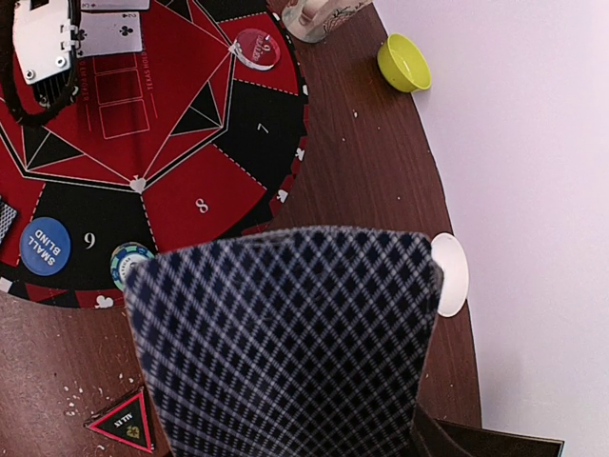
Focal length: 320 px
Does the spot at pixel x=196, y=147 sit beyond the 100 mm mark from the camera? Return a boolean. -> true
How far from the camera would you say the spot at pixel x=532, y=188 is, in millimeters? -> approximately 426 mm
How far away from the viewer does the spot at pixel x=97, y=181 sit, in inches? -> approximately 9.5 in
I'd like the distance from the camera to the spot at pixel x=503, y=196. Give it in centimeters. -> approximately 46.6 cm
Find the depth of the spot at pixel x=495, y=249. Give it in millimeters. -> approximately 492 mm
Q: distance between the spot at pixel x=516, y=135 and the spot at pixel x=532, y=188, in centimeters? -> approximately 8.9 cm
